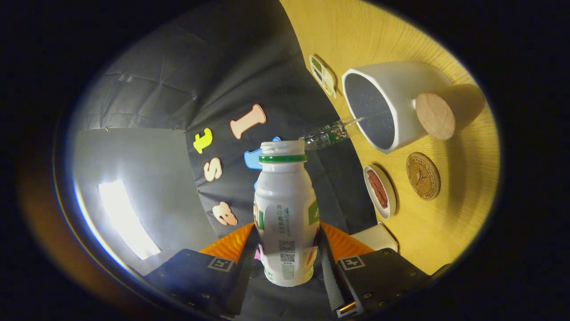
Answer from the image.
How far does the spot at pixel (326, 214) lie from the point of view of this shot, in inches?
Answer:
Estimated at 30.6in.
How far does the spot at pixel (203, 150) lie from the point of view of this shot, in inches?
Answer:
Estimated at 43.3in.
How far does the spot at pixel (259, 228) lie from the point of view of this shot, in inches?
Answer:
Estimated at 4.1in.
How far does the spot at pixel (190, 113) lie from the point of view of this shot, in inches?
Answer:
Estimated at 39.6in.
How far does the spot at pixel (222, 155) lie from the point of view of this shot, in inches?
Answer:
Estimated at 40.0in.
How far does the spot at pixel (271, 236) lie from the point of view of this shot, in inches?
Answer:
Estimated at 4.0in.
